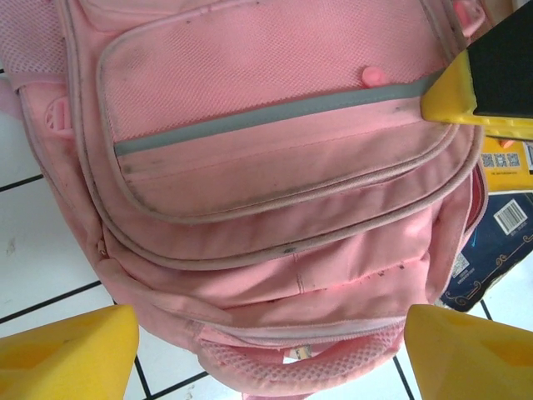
Question: Looking at the image, is the dark blue book situated on the gripper's left or right?
Answer: Confirmed: right.

Question: Moving forward 9.6 cm along where it's aimed, does the hand stay short of the pink strap at pixel column 12, row 104?
Answer: yes

Question: What's the horizontal offset of the pink strap at pixel column 12, row 104 from the tool tip in this view?
Answer: From here, 21.7 cm to the left.

Question: If the gripper moves 7.5 cm in the direction it points, is it still short of the dark blue book, or not?
Answer: yes

Question: Wrist camera view: which way, up or down, to aim the gripper at the pink strap at pixel column 12, row 104?
Answer: It's up.

